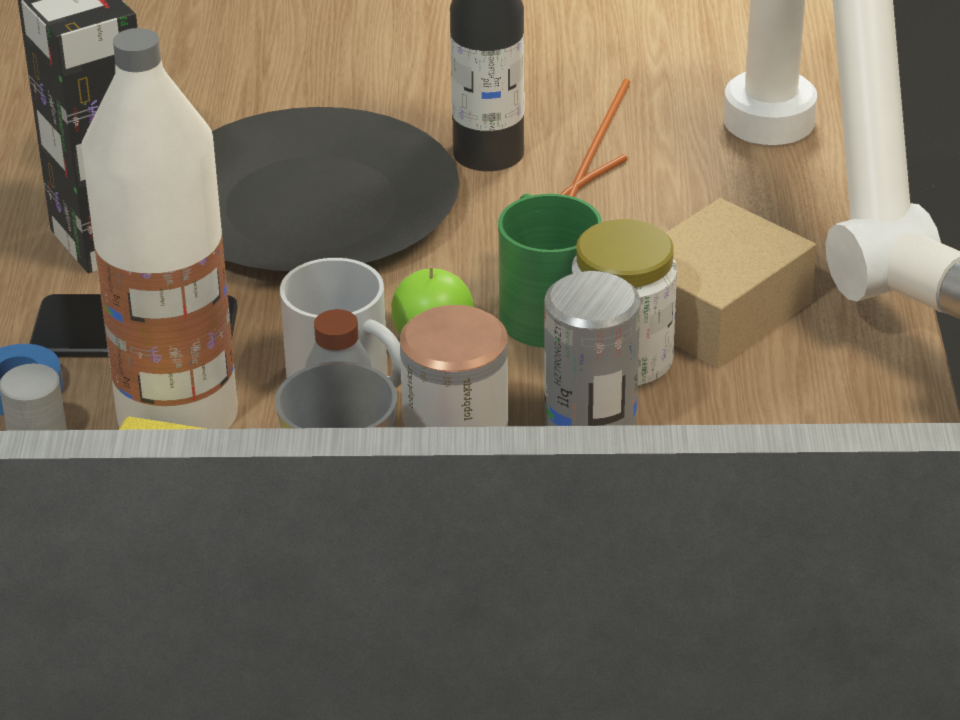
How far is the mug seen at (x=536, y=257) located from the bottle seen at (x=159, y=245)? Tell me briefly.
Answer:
~0.30m
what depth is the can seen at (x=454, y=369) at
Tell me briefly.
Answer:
Estimated at 1.66m.
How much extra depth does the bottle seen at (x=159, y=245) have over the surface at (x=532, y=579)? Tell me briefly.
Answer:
About 0.51m further away.
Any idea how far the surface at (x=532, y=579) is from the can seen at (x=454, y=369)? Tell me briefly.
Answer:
0.52m or so.
